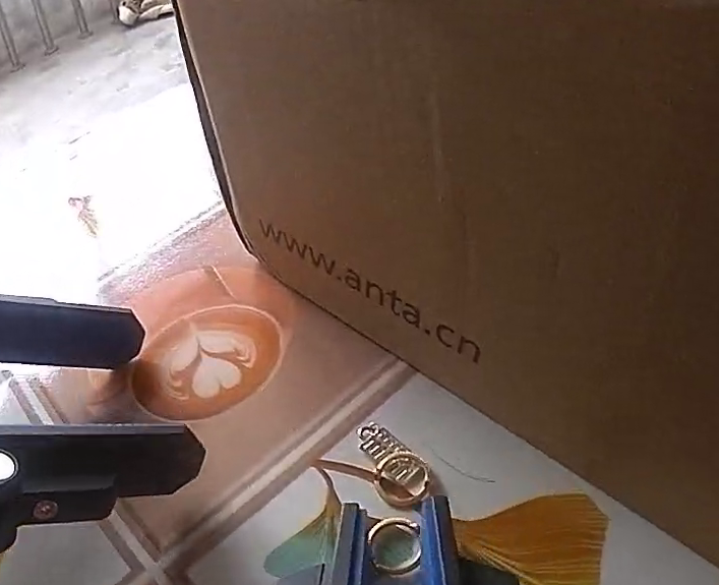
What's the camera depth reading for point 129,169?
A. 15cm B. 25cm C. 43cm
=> B.
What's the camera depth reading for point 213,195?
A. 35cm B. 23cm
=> B.
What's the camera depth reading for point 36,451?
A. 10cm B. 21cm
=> A.
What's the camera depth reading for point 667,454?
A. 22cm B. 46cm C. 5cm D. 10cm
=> D.
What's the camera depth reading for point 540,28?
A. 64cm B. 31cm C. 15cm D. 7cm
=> D.
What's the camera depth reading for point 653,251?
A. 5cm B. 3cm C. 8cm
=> C.
